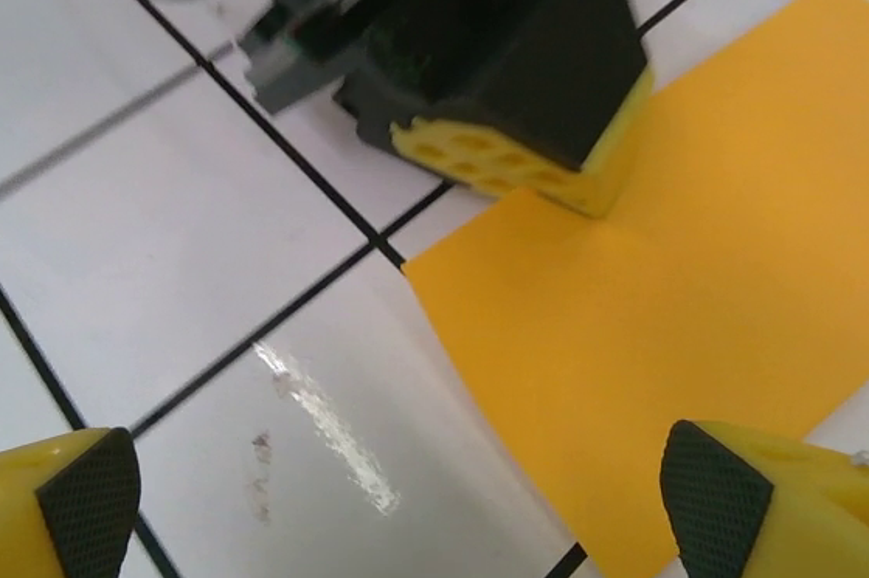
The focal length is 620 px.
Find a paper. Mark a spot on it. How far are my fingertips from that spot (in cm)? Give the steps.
Where the fingertips would meet: pixel (401, 458), depth ≈ 9.3 cm
Paper: pixel (723, 295), depth ≈ 17.8 cm
Forward = object depth - fingertip depth = 17.8 - 9.3 = 8.5 cm
Right of the fingertips ≈ 9.6 cm
Down from the fingertips ≈ -1.6 cm
Distance = √(forward² + right² + down²) = √(8.5² + 9.6² + (-1.6)²) = 12.9 cm
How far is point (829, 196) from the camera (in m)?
0.191
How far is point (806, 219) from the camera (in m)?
0.187
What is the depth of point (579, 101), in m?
0.135
